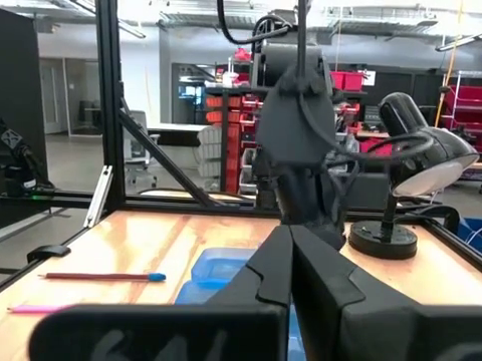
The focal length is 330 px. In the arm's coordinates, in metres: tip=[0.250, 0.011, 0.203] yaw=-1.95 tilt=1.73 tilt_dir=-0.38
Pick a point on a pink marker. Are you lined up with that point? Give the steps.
Pink marker: at (26, 309)
Going straight down, the gripper lands: below the image
Gap right in the image ≈ -0.279 m
Gap up in the image ≈ 0.247 m
Image right, in the arm's axes = (cos(yaw), sin(yaw)) = (cos(-1.95), sin(-1.95)) = (-0.370, -0.929)
Image up, in the arm's axes = (-sin(yaw), cos(yaw)) = (0.929, -0.370)
Move = gap right · image right + gap up · image up = -0.279 · (-0.370, -0.929) + 0.247 · (0.929, -0.370) = (0.333, 0.168) m
Target = tip + move = (0.250, 0.011) + (0.333, 0.168) = (0.583, 0.179) m
Length of the move = √(0.333² + 0.168²) = 0.373 m
Lined up (within 0.02 m)? 0.373 ≥ 0.02, so no
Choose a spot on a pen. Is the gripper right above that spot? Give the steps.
Pen: at (153, 277)
Going straight down, the gripper lands: below the image
Gap right in the image ≈ -0.152 m
Gap up in the image ≈ 0.329 m
Image right, in the arm's axes = (cos(yaw), sin(yaw)) = (cos(-1.95), sin(-1.95)) = (-0.370, -0.929)
Image up, in the arm's axes = (-sin(yaw), cos(yaw)) = (0.929, -0.370)
Move = gap right · image right + gap up · image up = -0.152 · (-0.370, -0.929) + 0.329 · (0.929, -0.370) = (0.362, 0.019) m
Target = tip + move = (0.250, 0.011) + (0.362, 0.019) = (0.612, 0.030) m
Length of the move = √(0.362² + 0.019²) = 0.362 m
Lined up (within 0.02 m)? 0.362 ≥ 0.02, so no
